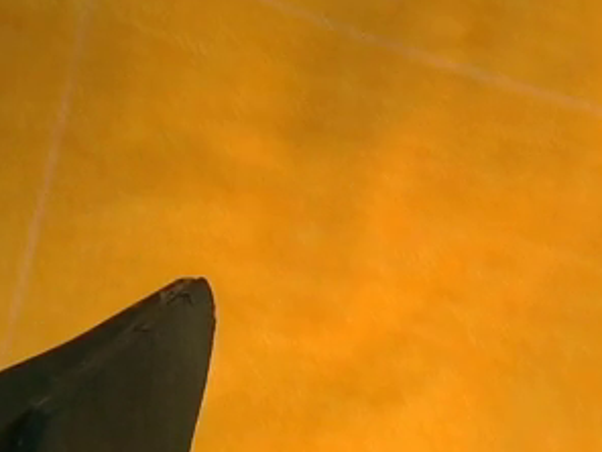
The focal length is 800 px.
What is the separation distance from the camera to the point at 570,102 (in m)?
0.198

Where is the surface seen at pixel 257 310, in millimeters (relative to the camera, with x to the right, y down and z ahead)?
(-11, 22, 215)

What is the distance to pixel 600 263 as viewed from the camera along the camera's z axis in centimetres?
22.1

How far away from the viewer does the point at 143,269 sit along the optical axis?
20.6 centimetres

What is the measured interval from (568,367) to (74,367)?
0.568 ft

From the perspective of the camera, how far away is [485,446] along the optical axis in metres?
0.246

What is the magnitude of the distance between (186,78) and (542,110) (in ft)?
0.291

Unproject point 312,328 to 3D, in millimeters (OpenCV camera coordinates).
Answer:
(4, 28, 219)

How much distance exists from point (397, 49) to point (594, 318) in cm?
10.4

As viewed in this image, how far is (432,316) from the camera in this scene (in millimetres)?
222

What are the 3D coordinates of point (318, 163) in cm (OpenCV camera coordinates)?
(0.5, -1.5, 19.9)

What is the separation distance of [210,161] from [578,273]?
0.109 m

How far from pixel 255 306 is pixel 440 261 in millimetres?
51

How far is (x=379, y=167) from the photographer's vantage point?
7.89 inches

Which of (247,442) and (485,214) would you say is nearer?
(485,214)

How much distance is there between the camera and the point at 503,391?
0.778ft

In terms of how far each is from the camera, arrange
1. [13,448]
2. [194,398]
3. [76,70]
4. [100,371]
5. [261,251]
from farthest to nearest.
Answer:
1. [261,251]
2. [76,70]
3. [194,398]
4. [100,371]
5. [13,448]

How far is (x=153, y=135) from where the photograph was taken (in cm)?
19.1

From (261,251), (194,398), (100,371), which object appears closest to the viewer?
(100,371)

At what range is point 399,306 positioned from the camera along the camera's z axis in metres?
0.219

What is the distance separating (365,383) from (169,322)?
112 mm

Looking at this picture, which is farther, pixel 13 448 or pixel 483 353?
pixel 483 353

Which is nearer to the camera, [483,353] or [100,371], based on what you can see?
[100,371]
